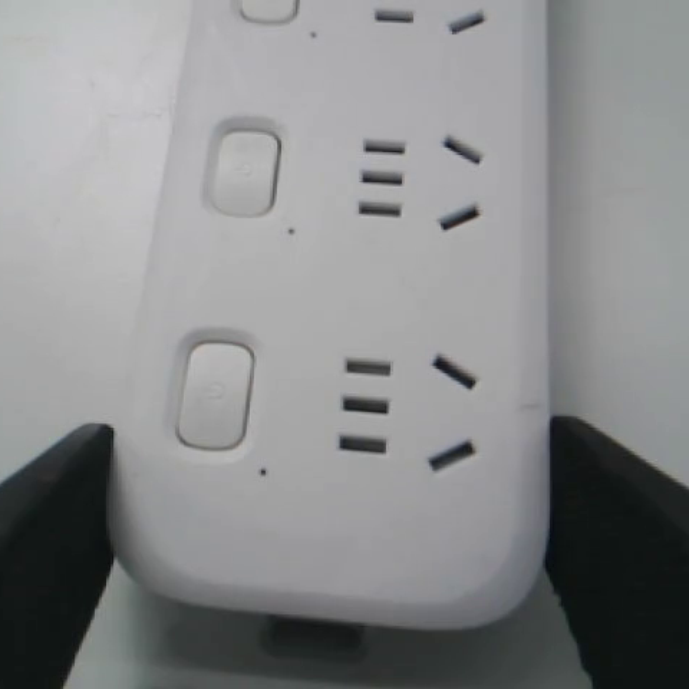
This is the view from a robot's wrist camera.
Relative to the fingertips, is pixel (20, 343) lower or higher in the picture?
Higher.
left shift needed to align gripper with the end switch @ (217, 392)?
Yep.
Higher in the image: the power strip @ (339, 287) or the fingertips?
The power strip @ (339, 287).
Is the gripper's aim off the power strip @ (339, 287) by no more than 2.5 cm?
Nope.
